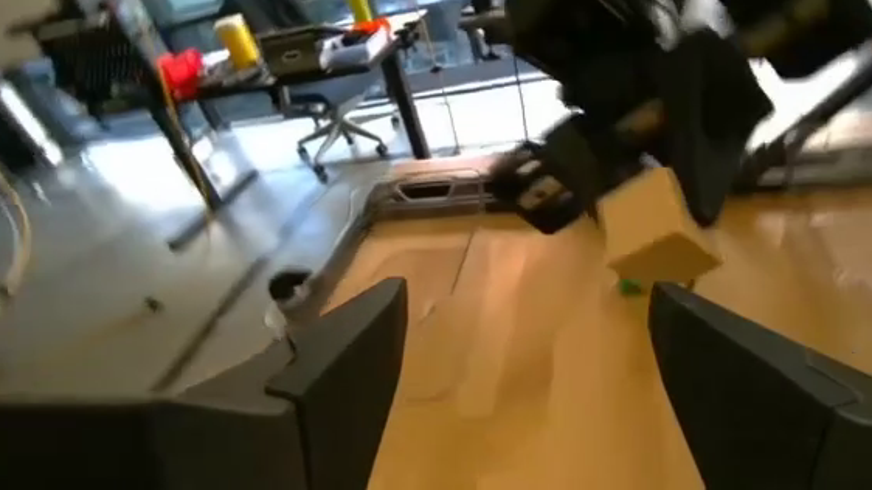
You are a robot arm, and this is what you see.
Prompt: so is the tan block located at x=660, y=250 left of the tool tip or what
Reply YES or NO.
Response: NO.

Prompt: What's the forward offset of the tan block located at x=660, y=250 from the fingertips along the tool axis in millimetres?
Response: About 71 millimetres.

